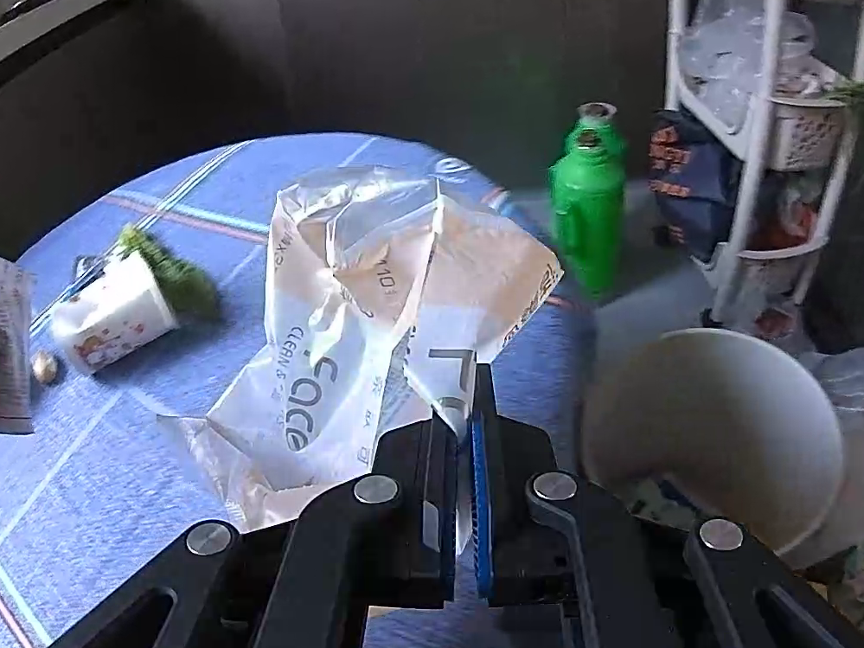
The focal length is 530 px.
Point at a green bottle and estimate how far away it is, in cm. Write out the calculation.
Pixel: (587, 179)
Opposite edges: (553, 206), (623, 206)
Size in pixels = 623 - 553 = 70 px
Real size ~ 13.1 cm
Depth = focal length * real size / size in pixels = 530 * 13.1 / 70 = 99.2 cm
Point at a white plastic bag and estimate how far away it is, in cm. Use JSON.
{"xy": [395, 284], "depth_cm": 13.9}
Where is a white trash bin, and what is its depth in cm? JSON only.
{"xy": [717, 413], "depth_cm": 43.1}
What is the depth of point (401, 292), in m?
0.138
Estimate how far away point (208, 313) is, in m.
0.340
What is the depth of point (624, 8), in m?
1.058
